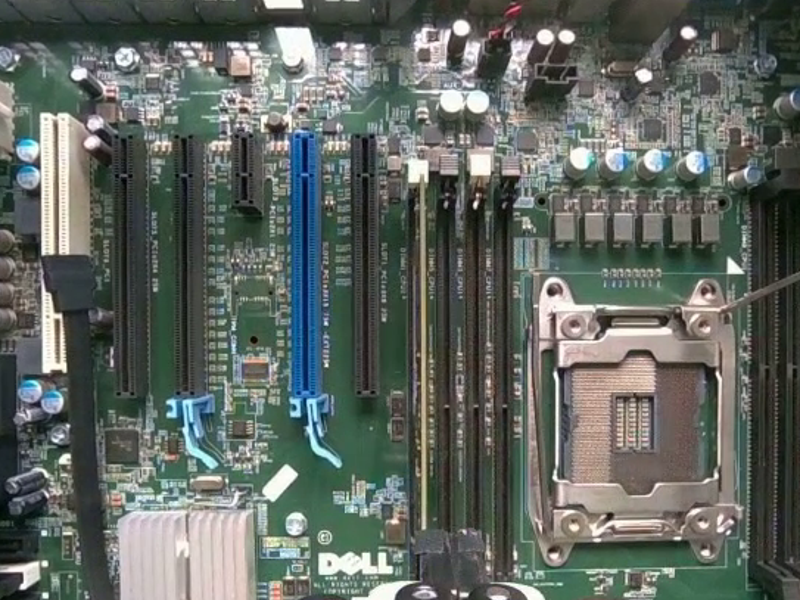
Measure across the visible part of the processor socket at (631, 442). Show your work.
Real span ~ 8.3 cm
Endpoints: (629, 307), (634, 540)
Span in pixels = sqrt((634 - 629)**2 + (540 - 307)**2) = 233 px
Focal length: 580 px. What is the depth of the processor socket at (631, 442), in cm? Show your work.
Distance = focal length * real span / span in pixels = 580 * 8.3 / 233 = 20.7 cm
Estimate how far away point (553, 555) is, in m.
0.212
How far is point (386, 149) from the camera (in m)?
0.208
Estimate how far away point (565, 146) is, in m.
0.210
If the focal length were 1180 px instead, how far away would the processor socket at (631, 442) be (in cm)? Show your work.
Distance = focal length * real span / span in pixels = 1180 * 8.3 / 233 = 42.0 cm
